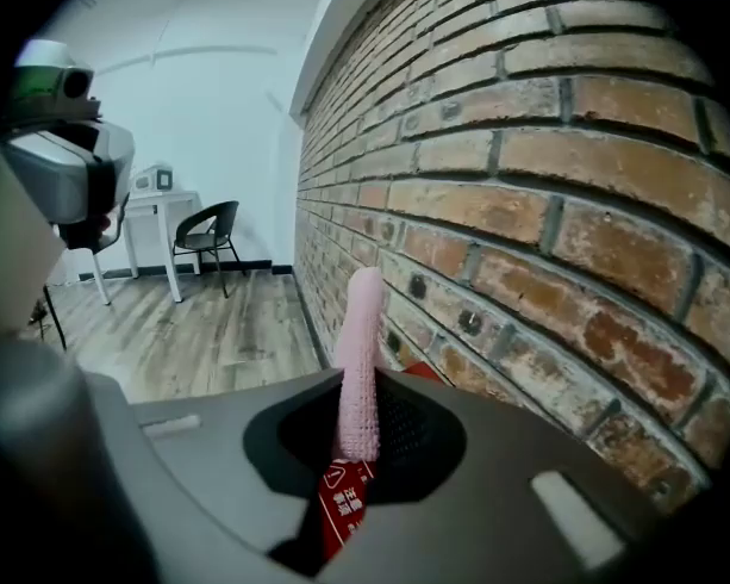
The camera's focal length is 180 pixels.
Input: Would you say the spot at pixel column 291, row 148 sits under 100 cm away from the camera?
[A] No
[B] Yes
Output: [A] No
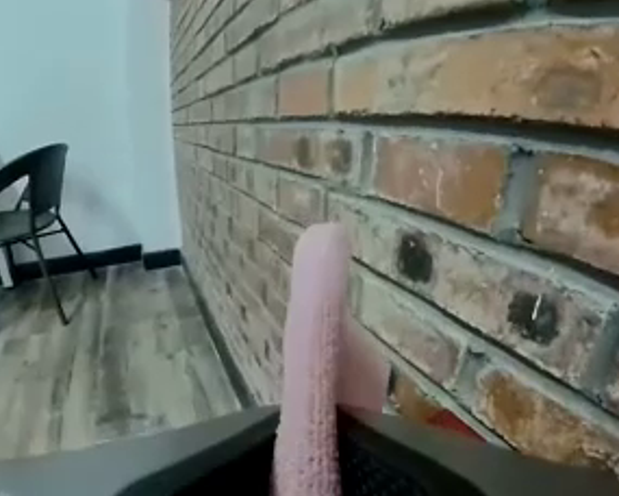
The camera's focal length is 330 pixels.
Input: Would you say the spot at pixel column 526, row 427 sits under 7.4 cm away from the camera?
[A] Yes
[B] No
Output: [B] No
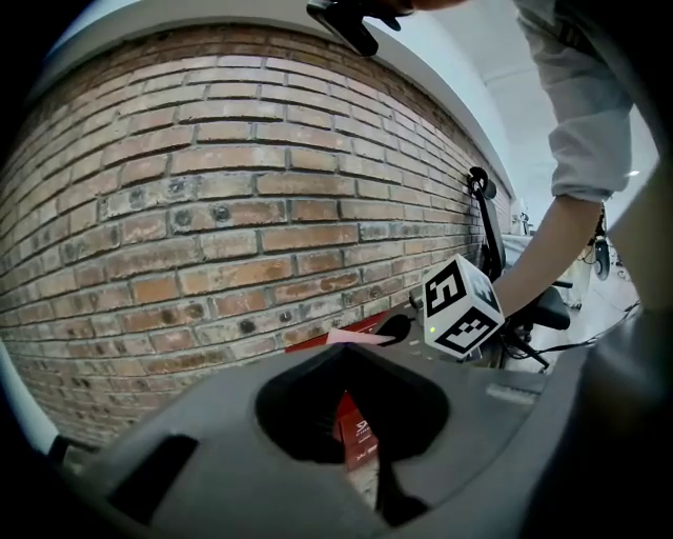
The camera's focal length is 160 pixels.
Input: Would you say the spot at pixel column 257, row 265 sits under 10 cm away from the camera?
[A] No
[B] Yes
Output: [A] No
